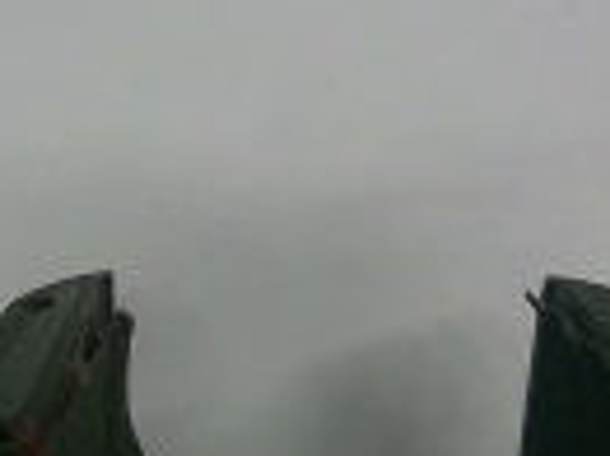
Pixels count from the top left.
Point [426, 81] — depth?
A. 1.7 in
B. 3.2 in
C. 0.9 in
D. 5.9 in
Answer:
D
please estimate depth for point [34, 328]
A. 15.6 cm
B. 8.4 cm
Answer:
B
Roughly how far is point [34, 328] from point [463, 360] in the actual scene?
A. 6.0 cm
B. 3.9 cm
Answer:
A
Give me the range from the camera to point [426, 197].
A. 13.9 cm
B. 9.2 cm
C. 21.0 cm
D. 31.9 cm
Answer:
A
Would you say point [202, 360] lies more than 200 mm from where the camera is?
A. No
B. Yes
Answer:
A
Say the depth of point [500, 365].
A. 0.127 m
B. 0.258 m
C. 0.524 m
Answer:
A
